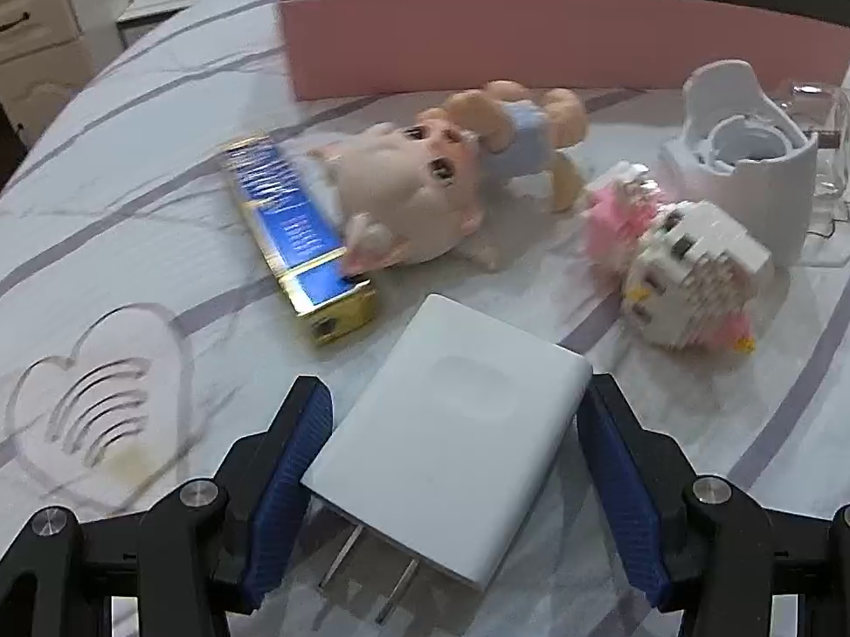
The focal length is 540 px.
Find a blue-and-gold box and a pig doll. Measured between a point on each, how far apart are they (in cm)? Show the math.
Blue-and-gold box: pixel (297, 240), depth ≈ 13.7 cm
Pig doll: pixel (435, 189), depth ≈ 13.2 cm
Offset across the image ≈ 3.8 cm
Depth offset = 13.7 − 13.2 = 0.5 cm
Distance = √(offset across the image² + depth offset²) = √(3.8² + 0.5²) = 3.8 cm
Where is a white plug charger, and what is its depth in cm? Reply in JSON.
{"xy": [452, 450], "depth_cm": 9.0}
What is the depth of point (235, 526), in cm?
6.7
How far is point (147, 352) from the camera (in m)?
0.124
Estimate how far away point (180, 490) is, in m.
0.071
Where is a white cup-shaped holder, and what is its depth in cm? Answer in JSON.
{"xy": [750, 163], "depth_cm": 12.2}
